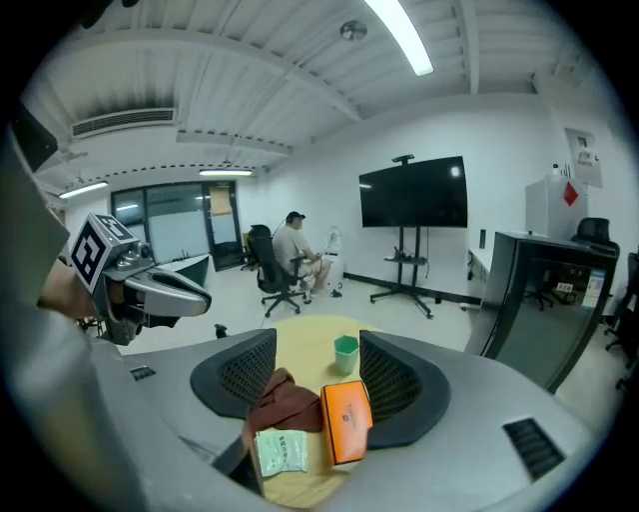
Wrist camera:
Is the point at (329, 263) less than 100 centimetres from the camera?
No
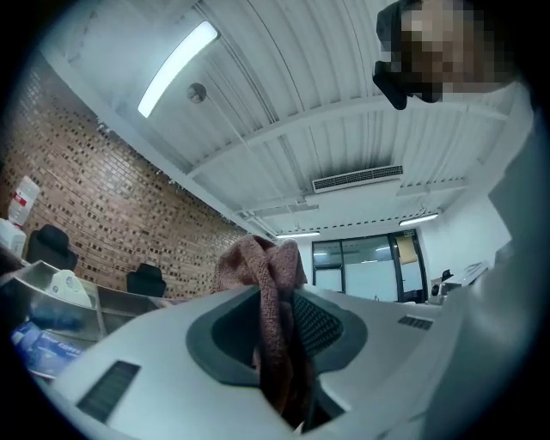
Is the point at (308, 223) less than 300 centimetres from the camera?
No
